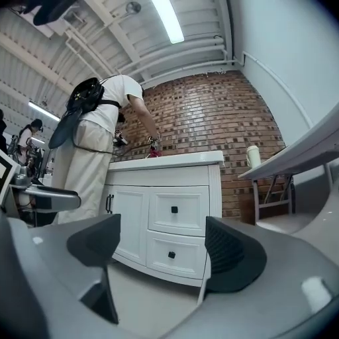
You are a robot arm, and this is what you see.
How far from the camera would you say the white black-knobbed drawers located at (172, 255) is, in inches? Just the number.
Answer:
14.3
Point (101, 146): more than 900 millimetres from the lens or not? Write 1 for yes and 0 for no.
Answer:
0
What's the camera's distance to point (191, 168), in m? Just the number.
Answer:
0.454
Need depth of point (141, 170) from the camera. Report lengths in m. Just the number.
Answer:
0.542
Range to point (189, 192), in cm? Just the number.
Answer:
43.3
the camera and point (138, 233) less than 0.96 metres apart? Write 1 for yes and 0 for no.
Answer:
1
